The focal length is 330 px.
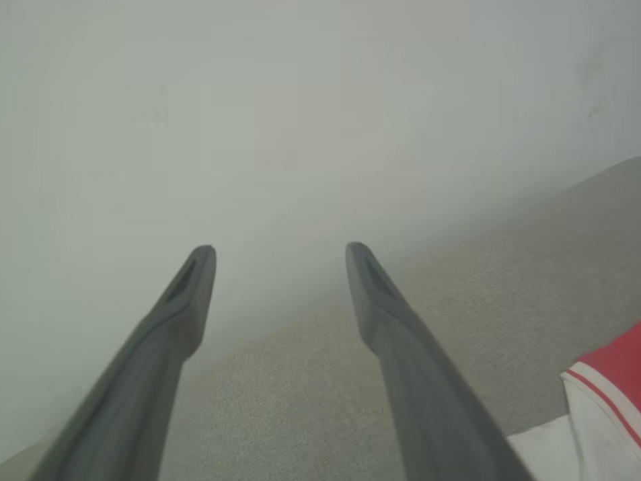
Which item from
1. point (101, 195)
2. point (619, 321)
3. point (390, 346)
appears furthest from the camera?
point (101, 195)

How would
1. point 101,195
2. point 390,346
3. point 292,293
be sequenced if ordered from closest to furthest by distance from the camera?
point 390,346 < point 101,195 < point 292,293

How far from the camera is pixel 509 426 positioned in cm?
23.7

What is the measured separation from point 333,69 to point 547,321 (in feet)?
1.250

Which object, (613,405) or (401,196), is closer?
(613,405)

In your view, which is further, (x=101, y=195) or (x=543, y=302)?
(x=101, y=195)

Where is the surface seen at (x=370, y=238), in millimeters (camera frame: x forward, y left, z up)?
(573, -85, 4)

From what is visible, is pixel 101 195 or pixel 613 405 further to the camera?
pixel 101 195

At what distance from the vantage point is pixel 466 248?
1.415ft

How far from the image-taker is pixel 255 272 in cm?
52.1

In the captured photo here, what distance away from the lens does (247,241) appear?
495 millimetres

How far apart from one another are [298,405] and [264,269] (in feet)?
0.864

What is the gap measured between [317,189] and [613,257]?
0.355 metres

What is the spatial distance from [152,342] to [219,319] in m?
0.493

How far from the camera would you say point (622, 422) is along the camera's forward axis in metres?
0.221

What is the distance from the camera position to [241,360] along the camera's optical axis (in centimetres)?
36.5

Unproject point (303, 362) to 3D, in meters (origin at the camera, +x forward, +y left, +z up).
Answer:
(0.335, 0.018, -0.123)

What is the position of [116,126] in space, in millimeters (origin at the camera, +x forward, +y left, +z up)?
(372, 248, 139)

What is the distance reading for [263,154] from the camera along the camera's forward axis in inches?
17.71

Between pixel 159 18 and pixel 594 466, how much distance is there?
1.793 ft

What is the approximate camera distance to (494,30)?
50.4cm

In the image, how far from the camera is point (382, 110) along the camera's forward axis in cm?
48.9

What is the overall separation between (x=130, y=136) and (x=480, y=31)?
0.527m
